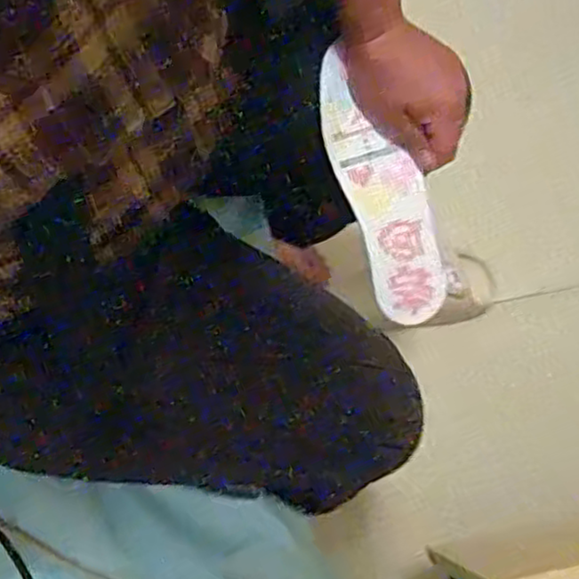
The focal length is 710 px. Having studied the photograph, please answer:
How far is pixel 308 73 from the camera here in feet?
1.559

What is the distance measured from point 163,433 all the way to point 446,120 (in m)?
0.286

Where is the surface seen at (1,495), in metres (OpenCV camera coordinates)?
(-0.189, 0.135, 0.459)

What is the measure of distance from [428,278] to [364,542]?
332 millimetres

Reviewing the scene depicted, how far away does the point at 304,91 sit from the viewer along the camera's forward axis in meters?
0.479

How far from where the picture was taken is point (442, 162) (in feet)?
1.658

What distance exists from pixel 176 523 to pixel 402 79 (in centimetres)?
33.3

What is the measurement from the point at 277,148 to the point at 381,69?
88 mm

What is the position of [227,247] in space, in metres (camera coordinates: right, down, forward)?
(-0.041, -0.028, 0.464)

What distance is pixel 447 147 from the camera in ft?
1.644

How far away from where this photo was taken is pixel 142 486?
46.5cm

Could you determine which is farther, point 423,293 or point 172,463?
point 423,293

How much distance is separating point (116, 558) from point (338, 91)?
1.135 feet

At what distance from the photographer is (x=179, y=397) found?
46.0cm

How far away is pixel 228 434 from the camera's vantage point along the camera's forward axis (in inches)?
18.51

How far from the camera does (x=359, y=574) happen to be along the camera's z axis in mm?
732

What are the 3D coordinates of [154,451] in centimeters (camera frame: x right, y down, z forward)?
(-8.8, 10.5, 45.9)

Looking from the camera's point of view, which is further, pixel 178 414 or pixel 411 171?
pixel 411 171

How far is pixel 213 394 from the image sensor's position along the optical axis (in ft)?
1.524

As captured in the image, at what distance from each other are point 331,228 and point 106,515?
0.247 m

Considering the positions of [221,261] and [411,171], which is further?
[411,171]
